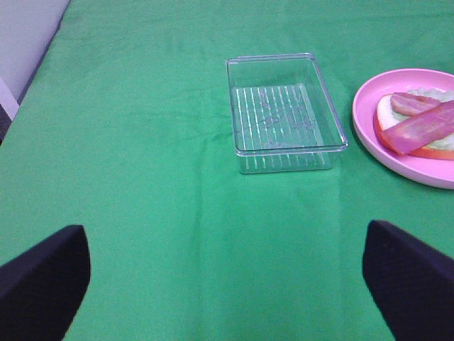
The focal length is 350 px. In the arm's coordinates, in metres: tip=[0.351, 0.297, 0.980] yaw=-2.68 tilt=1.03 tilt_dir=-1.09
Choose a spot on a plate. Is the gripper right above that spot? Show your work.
Plate: at (435, 173)
Spot straight below the gripper: below the image
Offset right in the image: about 0.259 m
Offset up in the image: about 0.204 m
Image right, in the arm's axes = (cos(yaw), sin(yaw)) = (cos(-2.68), sin(-2.68)) = (-0.895, -0.445)
Image up, in the arm's axes = (-sin(yaw), cos(yaw)) = (0.445, -0.895)
Move = offset right * image right + offset up * image up = 0.259 * (-0.895, -0.445) + 0.204 * (0.445, -0.895) = (-0.141, -0.298) m
Goal = tip + move = (0.351, 0.297) + (-0.141, -0.298) = (0.210, -0.001) m
Distance to move = sqrt((-0.141)^2 + (-0.298)^2) = 0.330 m
Lined up (within 0.02 m)? 0.330 >= 0.02, so no
